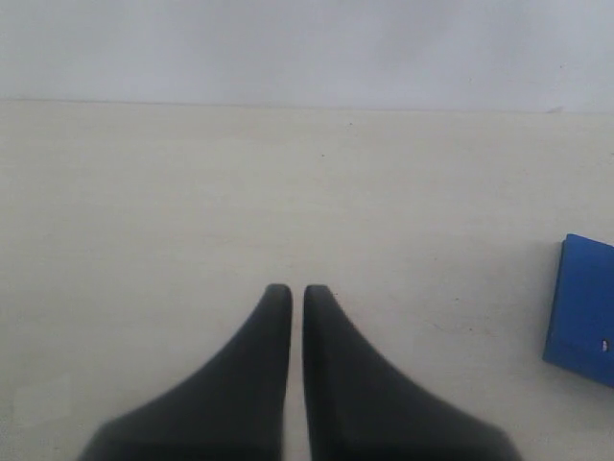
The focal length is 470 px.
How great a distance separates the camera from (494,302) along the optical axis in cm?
37.7

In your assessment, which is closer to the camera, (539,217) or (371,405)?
(371,405)

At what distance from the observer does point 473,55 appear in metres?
0.630

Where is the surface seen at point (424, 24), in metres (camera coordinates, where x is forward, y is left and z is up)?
(0.604, -0.152, 0.234)

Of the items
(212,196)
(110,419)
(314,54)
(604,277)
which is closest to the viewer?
(110,419)

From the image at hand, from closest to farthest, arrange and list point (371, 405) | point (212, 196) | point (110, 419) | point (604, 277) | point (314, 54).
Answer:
1. point (371, 405)
2. point (110, 419)
3. point (604, 277)
4. point (212, 196)
5. point (314, 54)

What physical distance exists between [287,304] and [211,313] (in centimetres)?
27.1

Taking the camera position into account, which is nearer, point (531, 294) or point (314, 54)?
point (531, 294)

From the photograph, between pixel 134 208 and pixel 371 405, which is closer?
pixel 371 405

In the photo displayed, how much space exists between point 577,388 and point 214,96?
53.6 cm

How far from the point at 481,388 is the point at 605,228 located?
249mm

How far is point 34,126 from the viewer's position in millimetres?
606

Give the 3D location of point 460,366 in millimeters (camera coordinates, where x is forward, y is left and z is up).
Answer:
(328, -107, -108)

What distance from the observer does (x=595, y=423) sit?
0.299 m

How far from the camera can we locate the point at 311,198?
48.6 centimetres

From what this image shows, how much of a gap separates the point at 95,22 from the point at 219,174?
0.268 metres

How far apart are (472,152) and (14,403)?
1.693 feet

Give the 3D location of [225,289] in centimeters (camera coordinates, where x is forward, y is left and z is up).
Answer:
(37.9, 6.4, -6.4)

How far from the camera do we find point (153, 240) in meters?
0.427

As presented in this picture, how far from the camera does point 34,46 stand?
61.6cm

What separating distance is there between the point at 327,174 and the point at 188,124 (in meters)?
0.212

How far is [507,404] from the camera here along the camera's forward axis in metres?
0.307

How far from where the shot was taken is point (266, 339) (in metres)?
0.086
